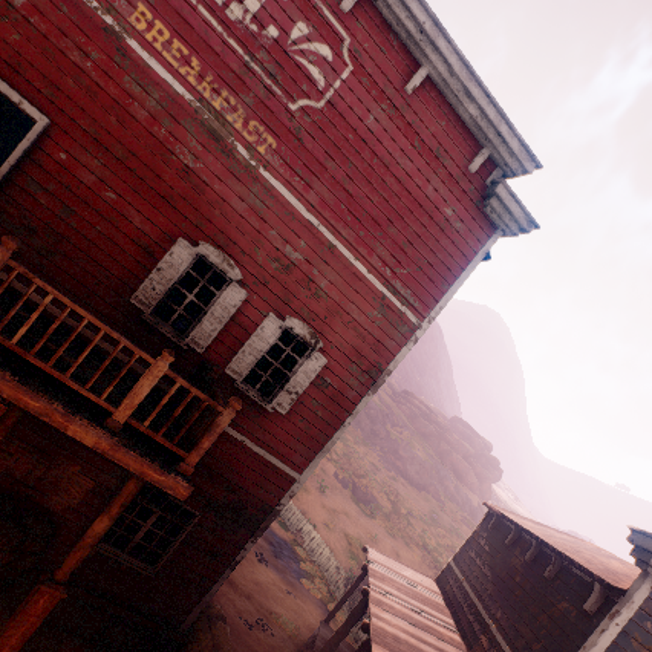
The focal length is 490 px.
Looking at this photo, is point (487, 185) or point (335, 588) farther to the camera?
point (335, 588)

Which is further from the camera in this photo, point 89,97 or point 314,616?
point 314,616

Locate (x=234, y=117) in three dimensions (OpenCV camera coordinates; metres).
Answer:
(-1.51, -3.38, 8.54)

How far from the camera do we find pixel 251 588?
1554cm

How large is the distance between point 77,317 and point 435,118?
735 cm

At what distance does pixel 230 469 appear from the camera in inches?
365

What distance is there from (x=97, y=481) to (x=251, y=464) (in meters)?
2.80

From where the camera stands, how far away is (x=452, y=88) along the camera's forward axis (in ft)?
31.3

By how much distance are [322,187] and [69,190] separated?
4.14 m

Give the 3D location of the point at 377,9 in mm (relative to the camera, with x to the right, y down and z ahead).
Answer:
(874, -5332, 9105)

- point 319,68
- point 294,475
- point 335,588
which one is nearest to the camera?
point 319,68

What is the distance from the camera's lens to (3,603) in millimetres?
7161

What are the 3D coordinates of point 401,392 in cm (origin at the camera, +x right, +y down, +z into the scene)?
(952, 863, 6103)

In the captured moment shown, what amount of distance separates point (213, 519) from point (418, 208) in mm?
7293

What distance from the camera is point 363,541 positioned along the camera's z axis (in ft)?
93.1

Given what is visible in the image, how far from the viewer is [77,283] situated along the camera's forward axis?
26.4ft

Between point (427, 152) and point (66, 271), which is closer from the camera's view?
point (66, 271)

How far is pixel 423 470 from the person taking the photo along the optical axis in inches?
1856

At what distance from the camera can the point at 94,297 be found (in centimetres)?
814

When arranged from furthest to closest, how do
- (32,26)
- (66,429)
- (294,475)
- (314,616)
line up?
(314,616) → (294,475) → (32,26) → (66,429)

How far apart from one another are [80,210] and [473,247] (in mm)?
7316

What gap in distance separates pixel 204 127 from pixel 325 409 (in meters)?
5.44

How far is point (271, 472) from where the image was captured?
956cm
